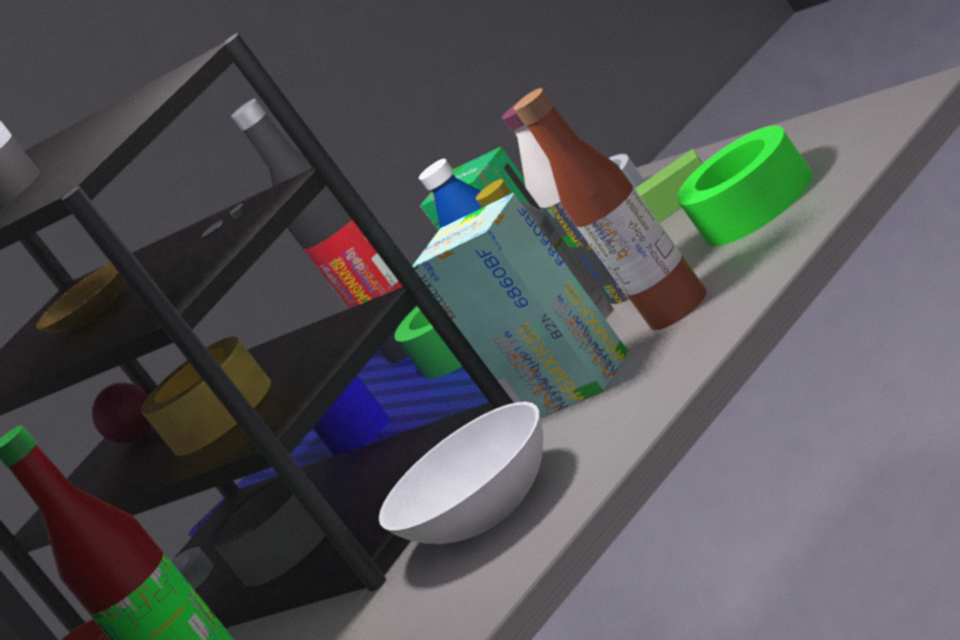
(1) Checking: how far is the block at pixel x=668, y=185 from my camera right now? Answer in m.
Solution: 2.56 metres
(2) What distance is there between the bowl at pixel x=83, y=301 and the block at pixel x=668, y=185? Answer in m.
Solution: 0.57 metres
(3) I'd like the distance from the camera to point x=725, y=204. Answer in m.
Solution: 2.37 metres
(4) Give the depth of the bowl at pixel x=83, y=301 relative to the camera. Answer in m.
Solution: 2.40 metres
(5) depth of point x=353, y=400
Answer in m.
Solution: 2.55 metres
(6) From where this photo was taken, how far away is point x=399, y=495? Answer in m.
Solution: 2.23 metres
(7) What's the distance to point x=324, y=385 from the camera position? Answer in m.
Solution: 2.24 metres
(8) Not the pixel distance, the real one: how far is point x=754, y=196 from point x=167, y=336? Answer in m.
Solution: 0.55 metres
